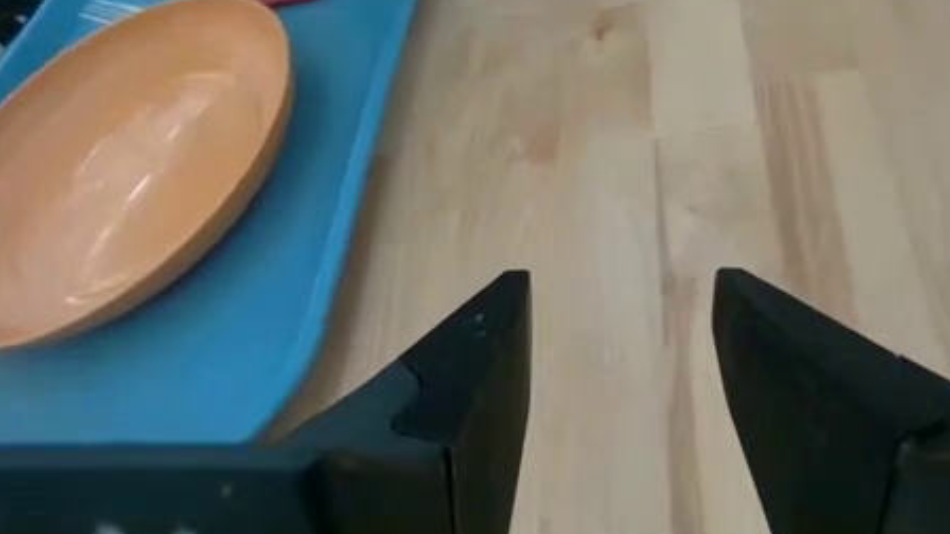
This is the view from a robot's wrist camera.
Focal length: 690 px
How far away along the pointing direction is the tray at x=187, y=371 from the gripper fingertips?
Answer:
Moving straight along its axis, the tool tip reaches the level of the tray after 17.6 cm.
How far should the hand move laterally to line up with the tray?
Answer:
Relative to the jaws, the side-to-side position of the tray is 18.6 cm to the left.
